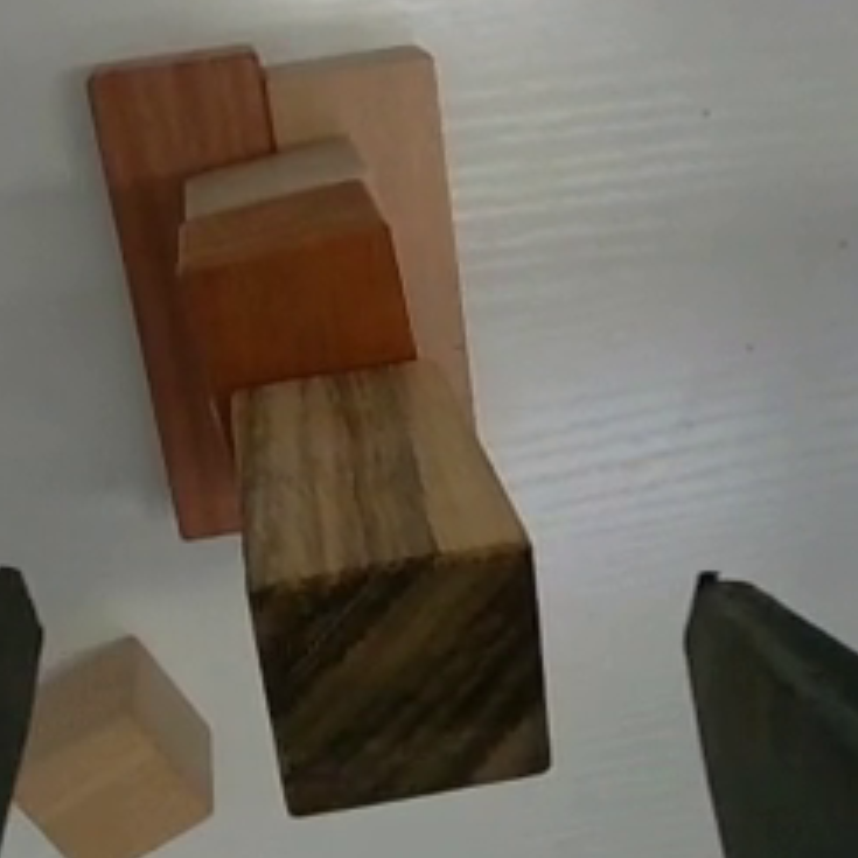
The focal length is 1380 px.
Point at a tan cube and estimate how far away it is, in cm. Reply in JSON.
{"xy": [117, 772], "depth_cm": 26.3}
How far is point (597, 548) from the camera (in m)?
0.29
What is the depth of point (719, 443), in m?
0.29
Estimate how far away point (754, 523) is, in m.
0.30
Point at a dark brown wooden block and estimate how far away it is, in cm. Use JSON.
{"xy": [390, 562], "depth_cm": 14.0}
